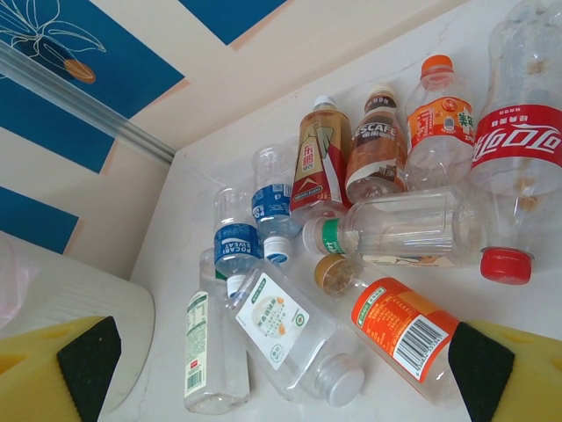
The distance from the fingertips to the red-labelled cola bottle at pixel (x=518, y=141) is 9 inches.
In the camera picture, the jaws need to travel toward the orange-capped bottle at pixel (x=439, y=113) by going up.
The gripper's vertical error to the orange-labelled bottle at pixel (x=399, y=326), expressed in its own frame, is 4 inches down.
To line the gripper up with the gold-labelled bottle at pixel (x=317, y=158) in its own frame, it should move 1 inch to the right and 2 inches down.
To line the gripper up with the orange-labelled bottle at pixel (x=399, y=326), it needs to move 3 inches to the right.
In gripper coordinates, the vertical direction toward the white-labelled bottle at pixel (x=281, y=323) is down.
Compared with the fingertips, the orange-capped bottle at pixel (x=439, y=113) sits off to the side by 5 inches to the right.
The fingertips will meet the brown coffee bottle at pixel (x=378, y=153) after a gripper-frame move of 4 inches to the right, 1 inch down and 10 inches forward.
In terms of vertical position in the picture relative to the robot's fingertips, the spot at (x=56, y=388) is further down.
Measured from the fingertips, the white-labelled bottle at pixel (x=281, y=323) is 10 inches away.
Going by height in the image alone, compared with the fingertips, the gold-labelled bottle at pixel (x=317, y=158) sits higher.
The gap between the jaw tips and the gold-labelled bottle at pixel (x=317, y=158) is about 12 inches.
